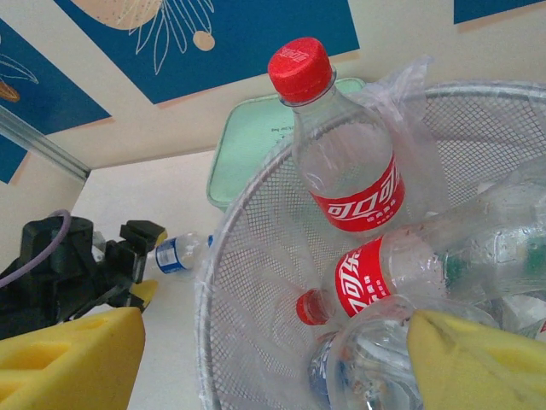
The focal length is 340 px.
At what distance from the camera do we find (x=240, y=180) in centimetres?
52.5

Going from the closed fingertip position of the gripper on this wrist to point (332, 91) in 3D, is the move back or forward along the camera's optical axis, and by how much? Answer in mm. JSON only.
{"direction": "forward", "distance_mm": 80}

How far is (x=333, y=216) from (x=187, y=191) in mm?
514

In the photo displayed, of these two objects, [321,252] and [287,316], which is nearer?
[287,316]

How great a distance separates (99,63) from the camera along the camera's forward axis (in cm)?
60.4

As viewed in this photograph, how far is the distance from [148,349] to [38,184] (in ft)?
1.908

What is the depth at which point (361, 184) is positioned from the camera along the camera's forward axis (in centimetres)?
21.1

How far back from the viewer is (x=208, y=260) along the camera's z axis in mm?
221

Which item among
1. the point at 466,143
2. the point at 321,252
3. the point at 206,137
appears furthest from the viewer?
the point at 206,137

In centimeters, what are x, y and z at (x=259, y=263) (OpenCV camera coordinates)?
(-0.8, 4.3, 24.5)

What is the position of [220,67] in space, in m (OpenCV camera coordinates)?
(-0.087, -0.234, 0.571)

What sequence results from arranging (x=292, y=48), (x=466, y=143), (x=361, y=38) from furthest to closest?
(x=361, y=38), (x=466, y=143), (x=292, y=48)

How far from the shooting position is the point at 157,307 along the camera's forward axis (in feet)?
1.914

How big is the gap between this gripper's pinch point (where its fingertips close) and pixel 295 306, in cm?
17.5

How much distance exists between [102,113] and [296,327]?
2.224 feet

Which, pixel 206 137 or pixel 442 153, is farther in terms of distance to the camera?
pixel 206 137

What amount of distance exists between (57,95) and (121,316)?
784 mm

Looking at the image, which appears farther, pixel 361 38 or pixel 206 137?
pixel 206 137

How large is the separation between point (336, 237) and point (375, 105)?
0.113 m

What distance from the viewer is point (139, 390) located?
1.695 ft

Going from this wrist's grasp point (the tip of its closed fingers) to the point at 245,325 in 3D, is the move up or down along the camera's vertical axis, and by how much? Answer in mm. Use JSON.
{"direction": "down", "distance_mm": 47}

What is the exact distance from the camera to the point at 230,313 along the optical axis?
0.218m

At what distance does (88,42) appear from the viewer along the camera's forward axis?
0.565 metres

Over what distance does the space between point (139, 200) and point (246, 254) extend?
0.591m

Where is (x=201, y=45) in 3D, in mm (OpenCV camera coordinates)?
(-112, -256, 537)

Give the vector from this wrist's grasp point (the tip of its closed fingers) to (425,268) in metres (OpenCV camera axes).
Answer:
(0.086, 0.002, 0.094)

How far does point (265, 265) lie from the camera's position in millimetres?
249
